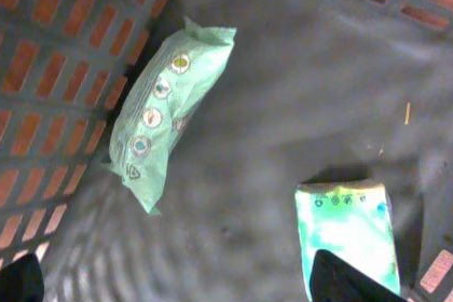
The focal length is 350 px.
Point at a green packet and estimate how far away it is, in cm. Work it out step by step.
Pixel: (183, 70)
Endpoints: (127, 187), (201, 27)
Size in the image = sqrt((201 - 127)**2 + (187 - 27)**2) = 176 px
Real size ~ 10.5 cm
Distance from the camera = focal length * real size / size in the image = 350 * 10.5 / 176 = 20.9 cm
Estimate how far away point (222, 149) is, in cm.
25.6
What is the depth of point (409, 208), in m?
0.228
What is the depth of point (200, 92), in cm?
20.3
